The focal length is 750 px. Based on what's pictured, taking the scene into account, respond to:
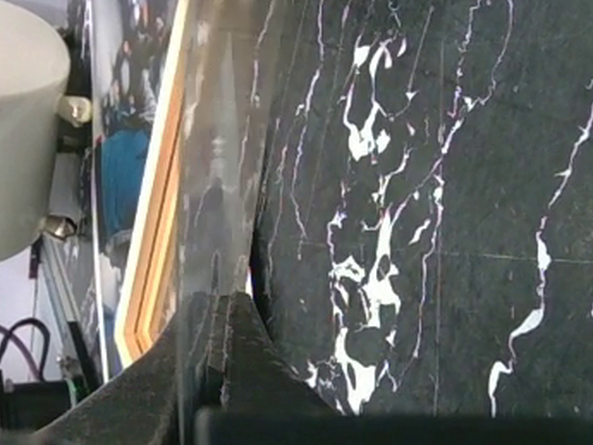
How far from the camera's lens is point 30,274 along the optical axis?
2.975 feet

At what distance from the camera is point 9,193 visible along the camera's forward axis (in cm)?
63.8

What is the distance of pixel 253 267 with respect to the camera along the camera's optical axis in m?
0.337

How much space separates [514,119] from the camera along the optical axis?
196mm

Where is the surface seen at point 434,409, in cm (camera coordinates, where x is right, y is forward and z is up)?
(4.0, 22.4, -5.5)

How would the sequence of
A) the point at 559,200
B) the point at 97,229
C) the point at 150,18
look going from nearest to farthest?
the point at 559,200, the point at 150,18, the point at 97,229

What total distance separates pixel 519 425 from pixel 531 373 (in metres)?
0.165

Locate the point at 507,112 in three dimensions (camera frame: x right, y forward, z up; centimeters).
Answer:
(5.5, 19.8, 2.9)

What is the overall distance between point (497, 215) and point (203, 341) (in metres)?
0.115

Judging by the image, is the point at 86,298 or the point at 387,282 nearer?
the point at 387,282

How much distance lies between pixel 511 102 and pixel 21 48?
552 millimetres

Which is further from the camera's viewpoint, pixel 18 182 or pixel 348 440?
pixel 18 182

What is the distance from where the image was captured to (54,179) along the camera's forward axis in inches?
27.35

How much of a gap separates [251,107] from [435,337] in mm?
156

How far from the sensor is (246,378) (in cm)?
9.5

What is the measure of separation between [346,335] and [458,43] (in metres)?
0.108

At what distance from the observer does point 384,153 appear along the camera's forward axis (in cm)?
24.8

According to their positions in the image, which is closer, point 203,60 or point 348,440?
point 348,440

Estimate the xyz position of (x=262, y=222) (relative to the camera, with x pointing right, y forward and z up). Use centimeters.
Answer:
(-1.6, 32.9, 0.0)

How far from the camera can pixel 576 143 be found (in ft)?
0.584

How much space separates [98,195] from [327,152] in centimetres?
34.7

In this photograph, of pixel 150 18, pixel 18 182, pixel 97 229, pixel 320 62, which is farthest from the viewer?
pixel 18 182

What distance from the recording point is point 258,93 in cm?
33.5
